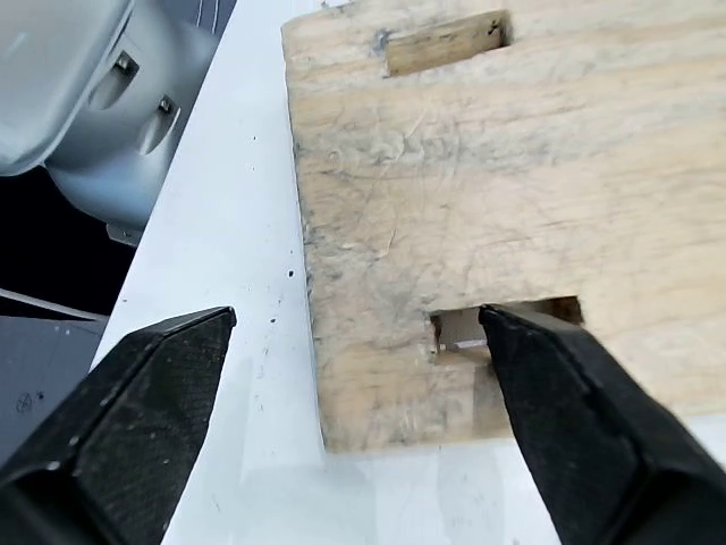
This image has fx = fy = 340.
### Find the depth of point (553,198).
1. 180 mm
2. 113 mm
2

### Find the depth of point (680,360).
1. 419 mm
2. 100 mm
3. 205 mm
2

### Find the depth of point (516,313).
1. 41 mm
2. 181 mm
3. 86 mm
3

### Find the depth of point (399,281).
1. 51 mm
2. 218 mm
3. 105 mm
3

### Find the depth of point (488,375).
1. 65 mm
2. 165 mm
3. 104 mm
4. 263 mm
3

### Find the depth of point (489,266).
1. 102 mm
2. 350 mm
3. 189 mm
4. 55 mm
1

